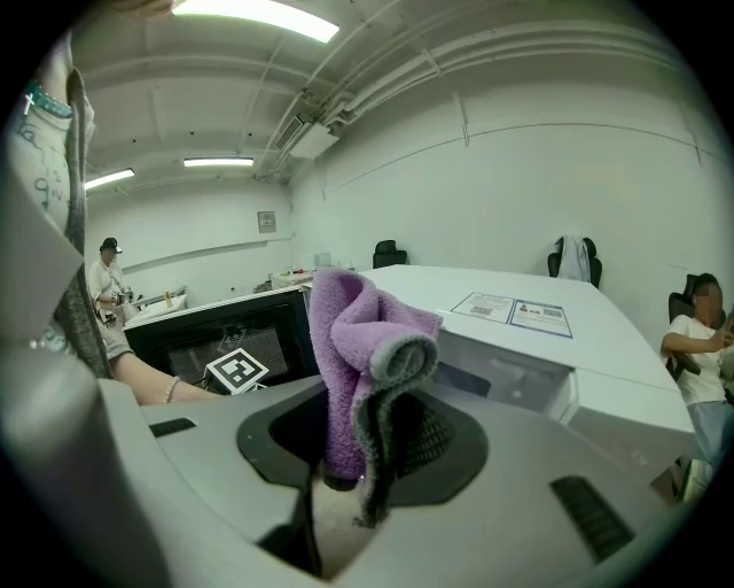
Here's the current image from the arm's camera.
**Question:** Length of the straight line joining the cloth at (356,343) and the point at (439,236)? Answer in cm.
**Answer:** Approx. 196.8 cm

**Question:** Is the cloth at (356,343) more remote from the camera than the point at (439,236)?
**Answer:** No

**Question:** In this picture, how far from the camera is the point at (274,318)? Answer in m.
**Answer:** Approx. 0.285 m

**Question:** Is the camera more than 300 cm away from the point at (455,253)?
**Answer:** No

